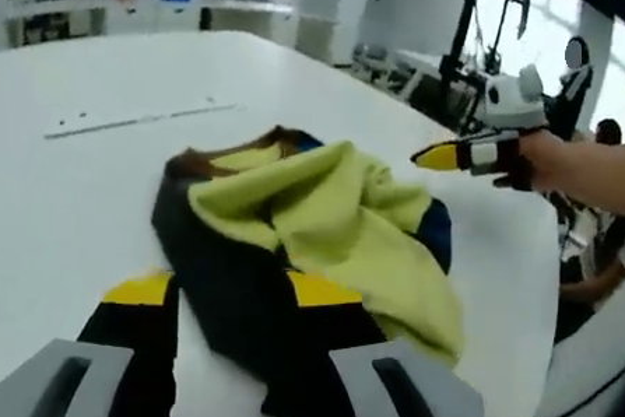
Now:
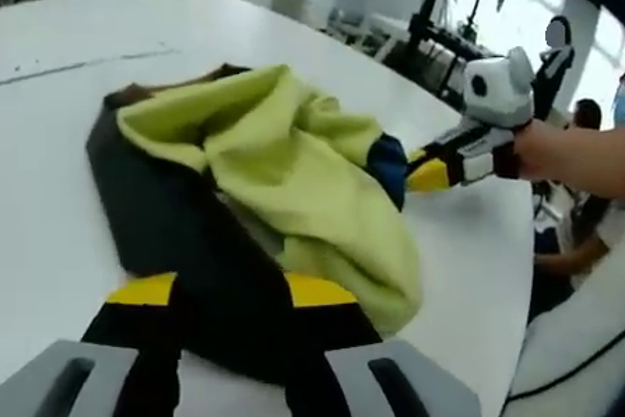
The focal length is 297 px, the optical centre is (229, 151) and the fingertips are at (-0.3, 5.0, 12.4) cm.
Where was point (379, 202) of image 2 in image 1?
[431, 270]
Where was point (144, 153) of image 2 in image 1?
[221, 235]
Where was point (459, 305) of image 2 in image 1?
[490, 348]
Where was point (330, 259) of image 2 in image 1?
[392, 328]
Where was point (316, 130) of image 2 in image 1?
[375, 204]
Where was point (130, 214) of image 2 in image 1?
[214, 299]
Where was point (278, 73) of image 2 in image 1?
[343, 151]
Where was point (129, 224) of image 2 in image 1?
[210, 308]
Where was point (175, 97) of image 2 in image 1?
[247, 176]
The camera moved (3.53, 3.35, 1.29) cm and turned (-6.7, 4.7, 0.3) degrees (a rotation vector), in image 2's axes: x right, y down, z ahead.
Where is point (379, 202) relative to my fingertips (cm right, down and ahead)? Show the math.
In image 1: (431, 270)
Lens distortion: too large to triangulate
Depth ≈ 18.1 cm
Right of the camera ≈ 10.2 cm
Down from the camera ≈ 3.4 cm
Offset = (right, down, depth) - fingertips = (10.2, 3.4, 18.1) - (-0.3, 5.0, 12.4) = (10.5, -1.6, 5.7) cm
Between the fingers? no
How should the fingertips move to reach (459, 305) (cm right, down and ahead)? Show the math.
In image 1: (490, 348)
Lens distortion: too large to triangulate
Depth ≈ 15.4 cm
Right of the camera ≈ 17.8 cm
Down from the camera ≈ 11.9 cm
Offset = (right, down, depth) - fingertips = (17.8, 11.9, 15.4) - (-0.3, 5.0, 12.4) = (18.1, 6.9, 3.0) cm
Between the fingers? no
